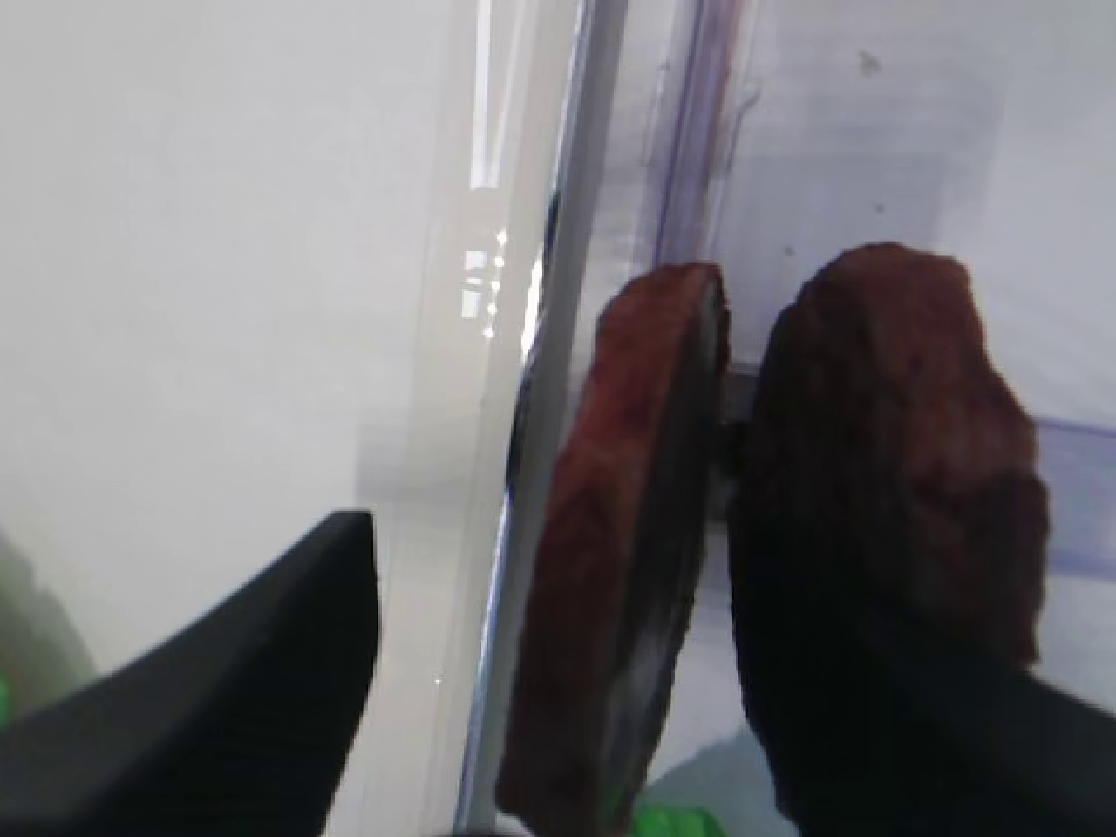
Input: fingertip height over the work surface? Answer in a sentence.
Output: I'd estimate 6.6 cm.
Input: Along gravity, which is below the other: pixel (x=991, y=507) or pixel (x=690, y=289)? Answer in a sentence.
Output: Pixel (x=690, y=289) is lower.
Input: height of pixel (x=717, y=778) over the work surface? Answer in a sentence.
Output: Its height is 0.0 cm.
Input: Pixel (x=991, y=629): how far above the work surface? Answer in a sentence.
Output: It's 9.6 cm up.
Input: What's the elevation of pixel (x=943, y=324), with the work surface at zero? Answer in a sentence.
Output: It's 7.4 cm up.
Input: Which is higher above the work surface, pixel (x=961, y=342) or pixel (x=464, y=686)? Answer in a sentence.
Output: It's pixel (x=961, y=342).
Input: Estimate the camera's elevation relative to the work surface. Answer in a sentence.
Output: The camera is at 18.2 cm.
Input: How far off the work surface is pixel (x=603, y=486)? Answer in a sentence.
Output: It's 8.3 cm up.
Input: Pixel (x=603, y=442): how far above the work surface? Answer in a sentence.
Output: Its height is 8.1 cm.
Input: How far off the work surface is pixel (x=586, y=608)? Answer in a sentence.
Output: Its height is 8.8 cm.
